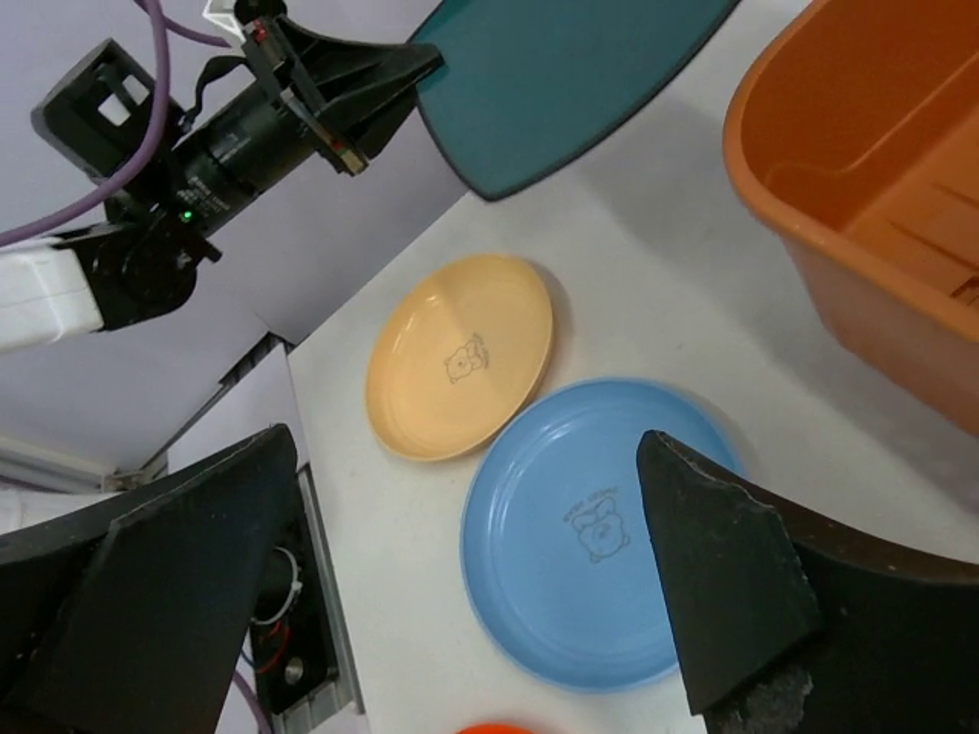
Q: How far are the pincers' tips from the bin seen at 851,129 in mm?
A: 307 mm.
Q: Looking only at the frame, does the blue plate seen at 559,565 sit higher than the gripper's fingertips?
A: No.
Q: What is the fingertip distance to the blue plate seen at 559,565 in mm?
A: Approximately 282 mm.
